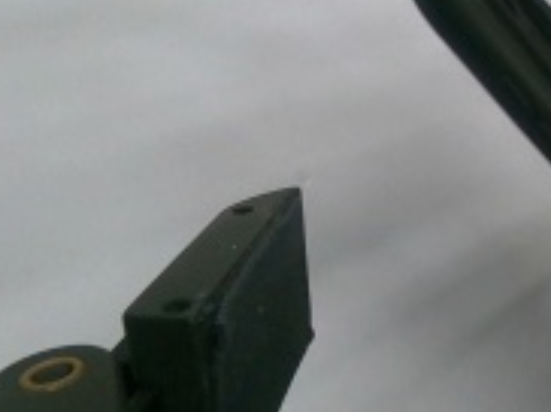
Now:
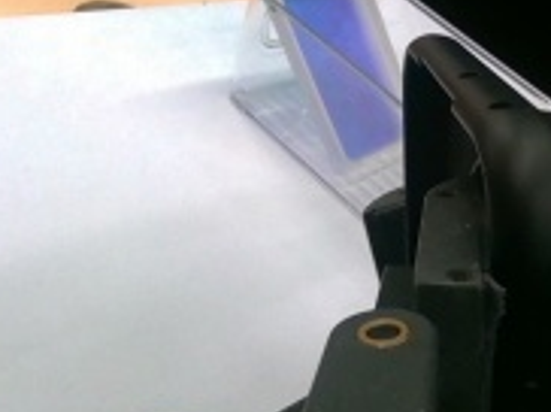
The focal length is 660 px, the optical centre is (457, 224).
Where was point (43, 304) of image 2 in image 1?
[239, 36]
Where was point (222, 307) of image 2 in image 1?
[385, 74]
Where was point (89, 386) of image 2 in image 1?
[284, 121]
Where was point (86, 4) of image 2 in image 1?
out of view
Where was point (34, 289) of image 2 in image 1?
[230, 19]
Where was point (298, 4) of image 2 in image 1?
out of view
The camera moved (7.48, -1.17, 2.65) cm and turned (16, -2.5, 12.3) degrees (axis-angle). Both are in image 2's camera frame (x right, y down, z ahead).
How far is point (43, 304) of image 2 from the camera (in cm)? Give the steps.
Match in image 1: (239, 36)
Lens distortion: small
With the camera's turn undone = (239, 36) rotated by (-16, 2.5, -12.3) degrees = (262, 270)
Parallax in x = 262 − 43 = 219 px
Pixels from centre = 262 − 457 = -195 px
Depth = (focal length × move right − pixels from centre × move ahead) / parallax = (660 × 7.48 − (-195) × 2.65) / 219 = (4936.8 − (-516.75)) / 219 = 5453.55 / 219 = 24.9 cm
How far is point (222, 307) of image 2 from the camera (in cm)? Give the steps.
Match in image 1: (385, 74)
Lens distortion: small
With the camera's turn undone = (385, 74) rotated by (-16, 2.5, -12.3) degrees = (405, 275)
Parallax in x = 405 − 222 = 183 px
Pixels from centre = 405 − 457 = -52 px
Depth = (focal length × move right − pixels from centre × move ahead) / parallax = (660 × 7.48 − (-52) × 2.65) / 183 = (4936.8 − (-137.8)) / 183 = 5074.6 / 183 = 27.7 cm
